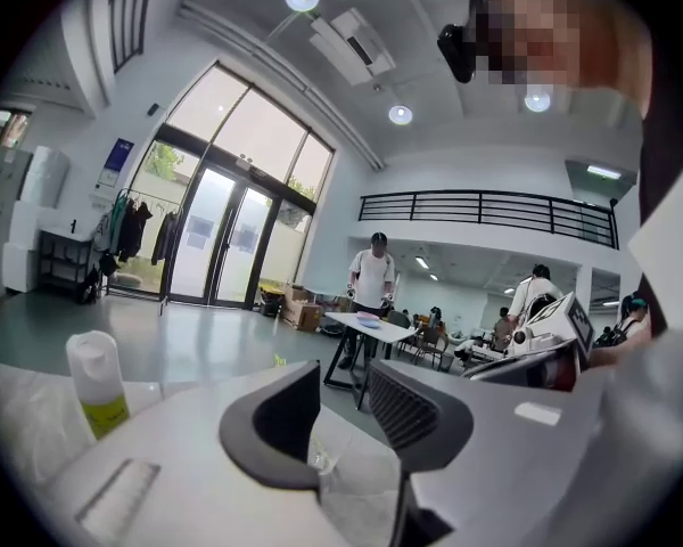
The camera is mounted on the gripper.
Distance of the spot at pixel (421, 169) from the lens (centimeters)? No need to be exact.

Estimated at 374cm.

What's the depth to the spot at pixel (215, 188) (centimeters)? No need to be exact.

The camera is 237cm from the spot at pixel (215, 188).

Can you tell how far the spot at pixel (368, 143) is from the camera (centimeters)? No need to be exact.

Somewhere near 412cm.

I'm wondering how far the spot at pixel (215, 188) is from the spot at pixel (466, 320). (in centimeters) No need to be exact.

856cm or so.

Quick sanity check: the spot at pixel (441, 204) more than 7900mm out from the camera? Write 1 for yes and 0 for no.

0

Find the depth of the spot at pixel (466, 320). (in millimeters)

About 5826mm.

